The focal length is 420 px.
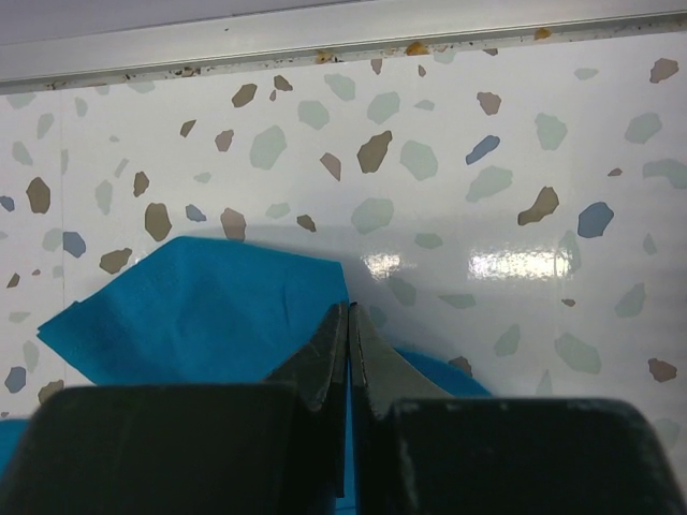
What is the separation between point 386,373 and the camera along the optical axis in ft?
0.280

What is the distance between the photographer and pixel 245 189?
19.8cm

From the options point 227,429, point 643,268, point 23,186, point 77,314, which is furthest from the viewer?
point 23,186

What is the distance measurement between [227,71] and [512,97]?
0.137 metres

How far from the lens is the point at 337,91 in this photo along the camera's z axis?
18.9 cm

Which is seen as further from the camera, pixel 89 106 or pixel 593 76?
pixel 89 106

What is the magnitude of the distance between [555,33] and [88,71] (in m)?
0.229

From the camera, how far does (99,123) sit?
0.694ft

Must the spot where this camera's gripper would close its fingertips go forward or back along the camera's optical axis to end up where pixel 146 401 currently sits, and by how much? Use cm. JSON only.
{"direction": "back", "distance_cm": 11.6}

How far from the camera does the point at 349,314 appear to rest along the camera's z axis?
0.134 meters

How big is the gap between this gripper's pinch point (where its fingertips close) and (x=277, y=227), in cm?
6.7

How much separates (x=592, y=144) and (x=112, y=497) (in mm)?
194

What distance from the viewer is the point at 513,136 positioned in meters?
0.177

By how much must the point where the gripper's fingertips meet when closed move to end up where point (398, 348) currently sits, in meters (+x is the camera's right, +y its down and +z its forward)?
(0.022, 0.019, 0.037)

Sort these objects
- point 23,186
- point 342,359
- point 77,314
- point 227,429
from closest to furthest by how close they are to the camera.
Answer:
point 227,429 < point 342,359 < point 77,314 < point 23,186

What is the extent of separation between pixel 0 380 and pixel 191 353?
0.117m

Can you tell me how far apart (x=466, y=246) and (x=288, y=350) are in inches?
3.62

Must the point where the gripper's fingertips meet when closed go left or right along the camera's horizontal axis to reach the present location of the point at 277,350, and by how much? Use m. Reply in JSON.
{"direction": "left", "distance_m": 0.033}

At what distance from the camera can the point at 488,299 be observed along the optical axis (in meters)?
0.180

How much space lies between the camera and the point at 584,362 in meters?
0.173

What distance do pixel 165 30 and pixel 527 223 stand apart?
7.95 inches

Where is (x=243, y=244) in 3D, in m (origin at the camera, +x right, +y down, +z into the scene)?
(-0.051, -0.009, 0.196)

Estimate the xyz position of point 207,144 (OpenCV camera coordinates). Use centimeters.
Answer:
(-6.9, -5.7, 20.1)

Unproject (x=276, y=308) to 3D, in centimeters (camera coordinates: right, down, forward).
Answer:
(-3.5, 2.0, 19.4)

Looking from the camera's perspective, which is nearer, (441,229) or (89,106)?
(441,229)

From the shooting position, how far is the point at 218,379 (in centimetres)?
20.2

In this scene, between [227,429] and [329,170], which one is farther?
[329,170]
